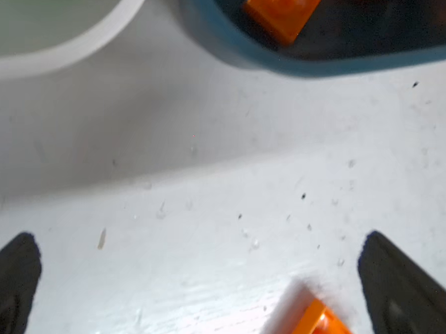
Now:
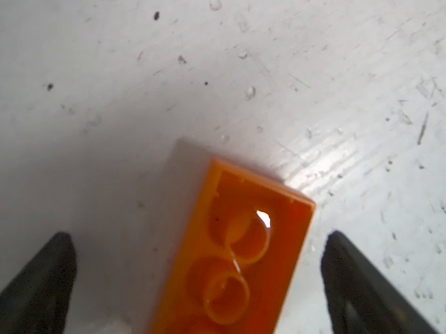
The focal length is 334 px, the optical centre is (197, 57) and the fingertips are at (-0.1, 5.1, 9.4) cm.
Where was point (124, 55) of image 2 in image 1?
[282, 212]
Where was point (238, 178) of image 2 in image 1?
[332, 316]
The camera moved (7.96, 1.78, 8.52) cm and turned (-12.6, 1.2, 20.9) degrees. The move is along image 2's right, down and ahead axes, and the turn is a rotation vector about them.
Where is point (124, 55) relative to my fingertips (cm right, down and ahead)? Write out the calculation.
Same point in image 1: (282, 212)
Lens distortion: small
Without the rotation = (282, 212) rotated by (12.6, -1.2, -20.9) degrees = (303, 95)
Parallax in x = 303 - 124 = 179 px
Pixels from centre = 303 - 197 = 106 px
Depth = (focal length * move right - pixels from centre * move ahead) / parallax = (334 * 7.96 - 106 * 8.52) / 179 = (2658.64 - 903.12) / 179 = 1755.52 / 179 = 9.8 cm
Right of the camera = (x - centre x) * depth / focal length = (124 - 197) * 9.8 / 334 = -2.1 cm
Down from the camera = (y - centre y) * depth / focal length = (55 - 57) * 9.8 / 334 = -0.1 cm
From the fingertips = (right, down, depth) - fingertips = (-2.1, -0.1, 9.8) - (-0.1, 5.1, 9.4) = (-2.0, -5.2, 0.4) cm
Between the fingers? no
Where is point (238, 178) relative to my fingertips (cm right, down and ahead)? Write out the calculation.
Same point in image 1: (332, 316)
Lens distortion: small
Without the rotation = (332, 316) rotated by (12.6, -1.2, -20.9) degrees = (371, 161)
Parallax in x = 371 - 238 = 133 px
Pixels from centre = 371 - 197 = 174 px
Depth = (focal length * move right - pixels from centre * move ahead) / parallax = (334 * 7.96 - 174 * 8.52) / 133 = (2658.64 - 1482.48) / 133 = 1176.16 / 133 = 8.8 cm
Right of the camera: about 1.1 cm
Down from the camera: about 3.0 cm
From the fingertips = (right, down, depth) - fingertips = (1.1, 3.0, 8.8) - (-0.1, 5.1, 9.4) = (1.2, -2.1, -0.6) cm
Between the fingers? no
